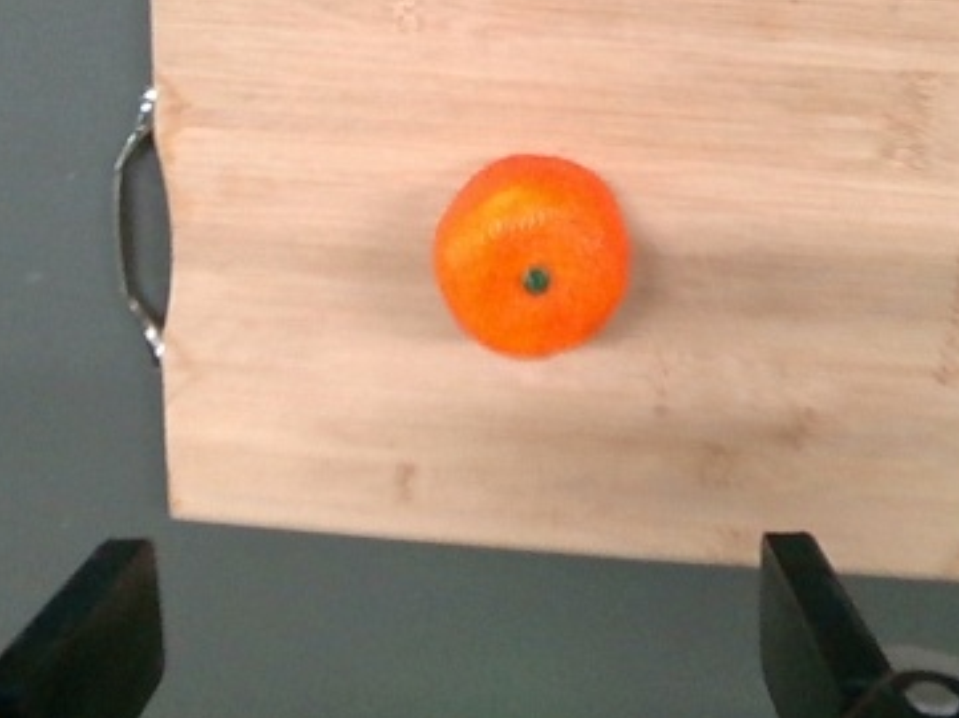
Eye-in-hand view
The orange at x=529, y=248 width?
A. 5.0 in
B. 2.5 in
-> B.
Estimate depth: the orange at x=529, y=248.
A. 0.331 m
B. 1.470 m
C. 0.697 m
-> A.
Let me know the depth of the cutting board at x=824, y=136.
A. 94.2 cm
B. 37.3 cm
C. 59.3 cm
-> B.
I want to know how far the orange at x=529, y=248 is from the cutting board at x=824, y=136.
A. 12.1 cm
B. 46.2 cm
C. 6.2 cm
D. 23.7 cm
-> A.
